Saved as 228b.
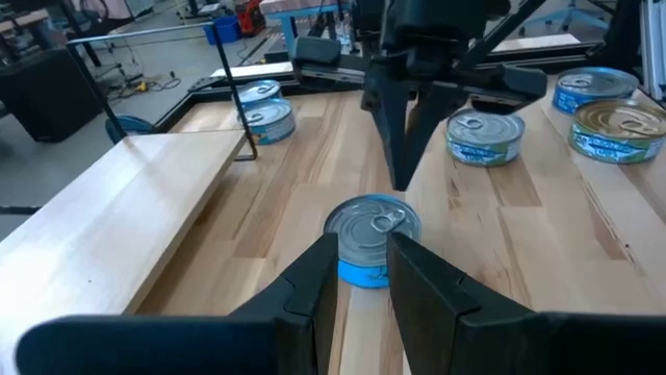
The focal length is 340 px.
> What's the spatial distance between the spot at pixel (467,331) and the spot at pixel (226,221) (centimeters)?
35.8 centimetres.
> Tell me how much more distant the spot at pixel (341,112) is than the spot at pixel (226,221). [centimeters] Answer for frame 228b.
16.7 centimetres.
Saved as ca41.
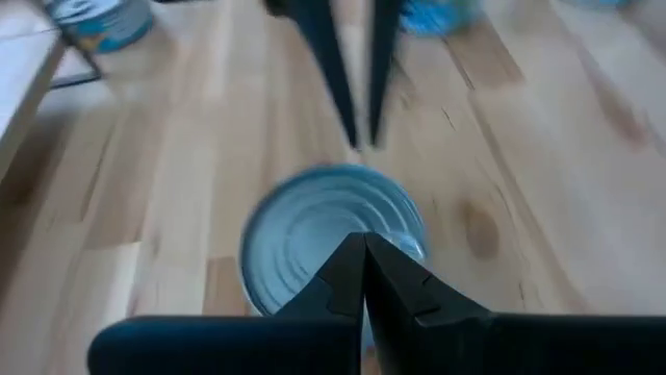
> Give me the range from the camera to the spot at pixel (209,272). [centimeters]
18.9 centimetres.
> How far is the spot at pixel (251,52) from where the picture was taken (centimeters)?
29.1 centimetres.
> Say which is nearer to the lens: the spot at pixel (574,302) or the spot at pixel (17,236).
The spot at pixel (574,302).
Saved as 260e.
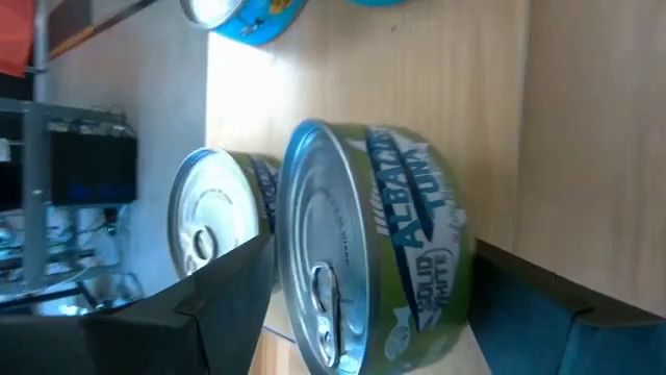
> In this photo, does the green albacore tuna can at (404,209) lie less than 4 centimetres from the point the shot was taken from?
No.
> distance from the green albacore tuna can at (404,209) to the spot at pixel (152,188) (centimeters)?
246.6 centimetres.
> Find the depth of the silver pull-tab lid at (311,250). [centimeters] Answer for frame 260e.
10.8 centimetres.
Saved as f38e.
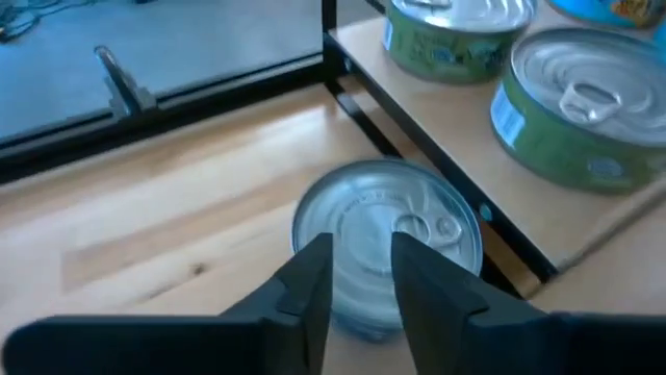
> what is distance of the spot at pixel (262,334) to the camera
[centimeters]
3.4 centimetres.
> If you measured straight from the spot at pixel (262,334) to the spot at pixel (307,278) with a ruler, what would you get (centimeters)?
3.8 centimetres.
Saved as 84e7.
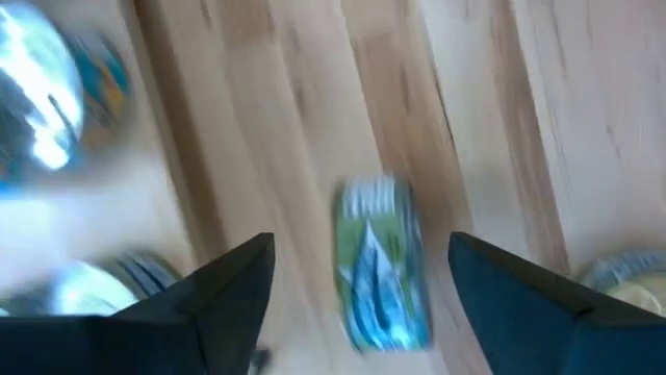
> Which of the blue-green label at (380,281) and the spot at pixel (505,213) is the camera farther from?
The spot at pixel (505,213).
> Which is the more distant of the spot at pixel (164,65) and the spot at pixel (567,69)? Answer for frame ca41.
The spot at pixel (164,65).
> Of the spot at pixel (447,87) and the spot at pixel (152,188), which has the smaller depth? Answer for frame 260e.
The spot at pixel (447,87).
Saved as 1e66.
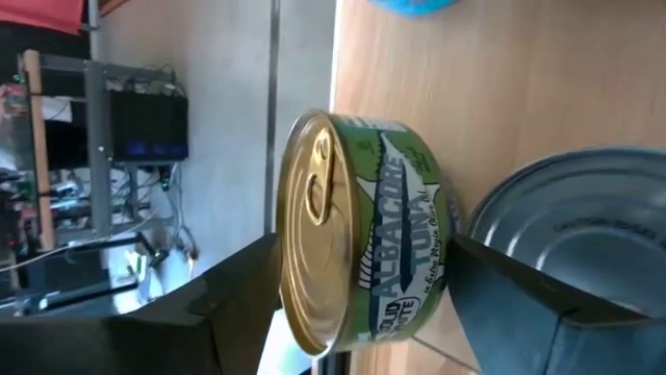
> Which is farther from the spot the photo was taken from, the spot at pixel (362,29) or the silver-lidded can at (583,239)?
The spot at pixel (362,29).
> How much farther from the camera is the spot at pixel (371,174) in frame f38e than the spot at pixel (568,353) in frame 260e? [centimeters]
10.7 centimetres.
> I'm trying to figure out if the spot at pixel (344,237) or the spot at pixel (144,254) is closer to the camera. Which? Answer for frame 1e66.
The spot at pixel (344,237).
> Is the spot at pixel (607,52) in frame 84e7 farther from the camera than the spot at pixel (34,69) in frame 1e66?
No.
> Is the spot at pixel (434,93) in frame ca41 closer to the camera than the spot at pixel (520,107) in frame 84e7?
No.
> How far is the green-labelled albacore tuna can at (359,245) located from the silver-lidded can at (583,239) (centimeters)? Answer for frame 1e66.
7.0 centimetres.
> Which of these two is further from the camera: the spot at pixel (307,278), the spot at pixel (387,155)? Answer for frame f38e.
The spot at pixel (387,155).
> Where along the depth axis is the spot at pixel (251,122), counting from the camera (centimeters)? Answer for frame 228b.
50.2 centimetres.
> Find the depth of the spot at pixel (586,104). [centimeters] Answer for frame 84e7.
17.3 centimetres.
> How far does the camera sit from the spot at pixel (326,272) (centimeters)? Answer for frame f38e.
7.9 centimetres.
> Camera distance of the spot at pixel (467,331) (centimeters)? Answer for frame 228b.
5.5 centimetres.
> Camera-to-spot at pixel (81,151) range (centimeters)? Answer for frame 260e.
212.8 centimetres.
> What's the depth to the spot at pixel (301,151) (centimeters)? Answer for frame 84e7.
22.0 centimetres.
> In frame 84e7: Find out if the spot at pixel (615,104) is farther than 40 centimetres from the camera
No.
